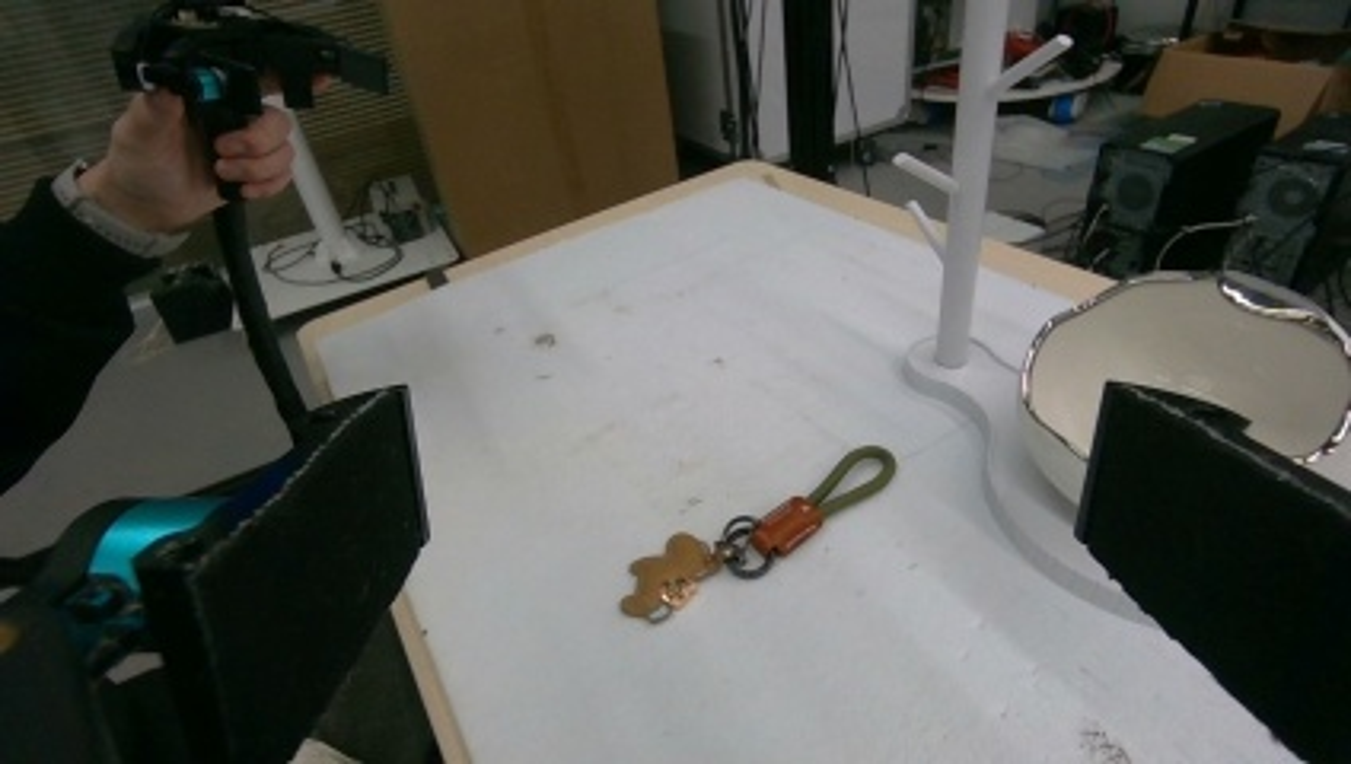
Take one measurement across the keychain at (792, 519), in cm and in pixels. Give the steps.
True size: about 16.9 cm
Edge pixels: (622, 600), (893, 473)
Size in the image = sqrt((893 - 622)^2 + (600 - 473)^2) = 299 px
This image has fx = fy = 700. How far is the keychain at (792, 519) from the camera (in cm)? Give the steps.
Depth = focal length * true size / size in the image = 700 * 16.9 / 299 = 39.6 cm
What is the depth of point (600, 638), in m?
0.34
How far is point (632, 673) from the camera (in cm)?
32.6
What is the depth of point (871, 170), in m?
2.50
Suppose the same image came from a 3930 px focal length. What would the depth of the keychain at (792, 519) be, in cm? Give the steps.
Depth = focal length * true size / size in the image = 3930 * 16.9 / 299 = 222.1 cm
